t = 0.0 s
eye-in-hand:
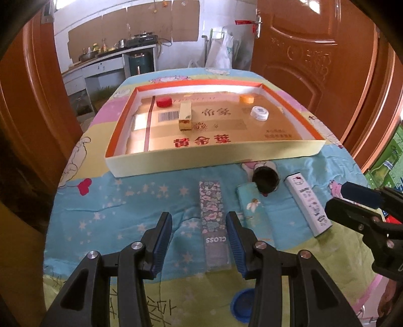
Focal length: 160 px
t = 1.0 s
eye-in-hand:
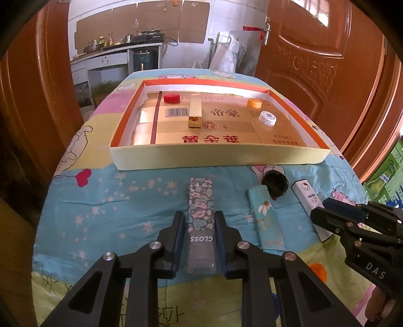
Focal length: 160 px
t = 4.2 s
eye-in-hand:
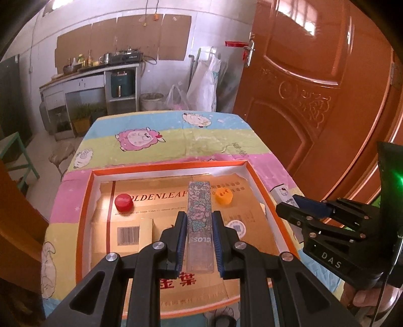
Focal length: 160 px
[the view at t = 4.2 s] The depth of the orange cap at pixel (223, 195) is 9.8 inches.
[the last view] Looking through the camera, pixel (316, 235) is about 3.7 inches away.
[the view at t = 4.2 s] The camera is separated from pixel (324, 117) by 15.8 inches.
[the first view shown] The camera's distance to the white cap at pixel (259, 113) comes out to 9.0 inches.
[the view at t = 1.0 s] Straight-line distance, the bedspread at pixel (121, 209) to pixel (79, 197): 2.1 inches.
